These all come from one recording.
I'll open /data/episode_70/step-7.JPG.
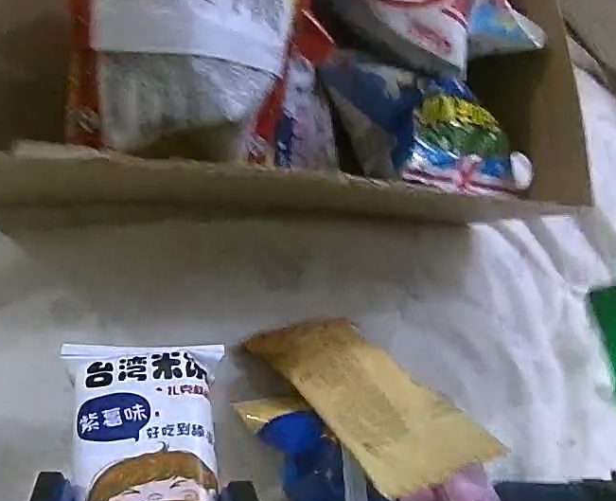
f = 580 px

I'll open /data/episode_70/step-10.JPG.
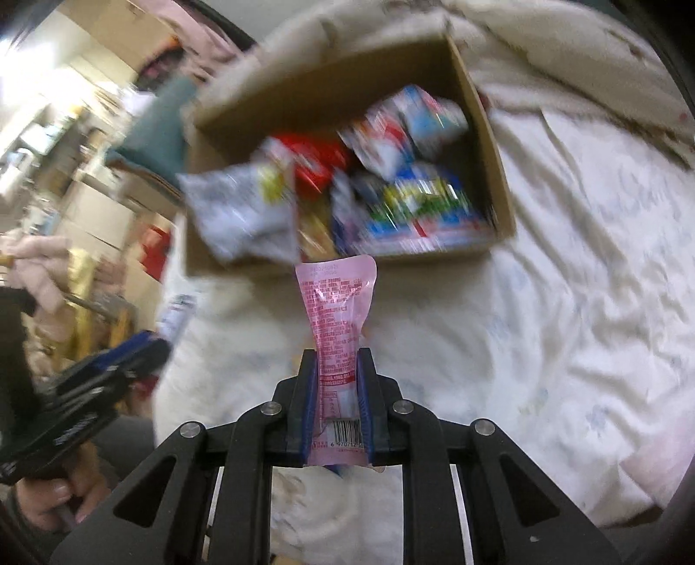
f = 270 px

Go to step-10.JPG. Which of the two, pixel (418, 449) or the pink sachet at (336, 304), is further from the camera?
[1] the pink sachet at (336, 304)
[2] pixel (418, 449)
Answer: 1
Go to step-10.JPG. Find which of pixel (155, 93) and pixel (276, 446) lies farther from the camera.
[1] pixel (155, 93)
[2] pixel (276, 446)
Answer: 1
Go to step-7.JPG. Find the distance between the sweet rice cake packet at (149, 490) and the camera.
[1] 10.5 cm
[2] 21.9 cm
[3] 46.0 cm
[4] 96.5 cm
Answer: 1
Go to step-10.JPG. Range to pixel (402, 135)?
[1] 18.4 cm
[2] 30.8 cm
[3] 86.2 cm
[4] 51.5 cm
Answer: 1
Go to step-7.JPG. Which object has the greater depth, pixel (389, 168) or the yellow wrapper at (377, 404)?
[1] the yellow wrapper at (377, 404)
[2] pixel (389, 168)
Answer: 2
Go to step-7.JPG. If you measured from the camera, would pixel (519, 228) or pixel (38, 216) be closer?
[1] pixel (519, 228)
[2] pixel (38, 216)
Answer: 2
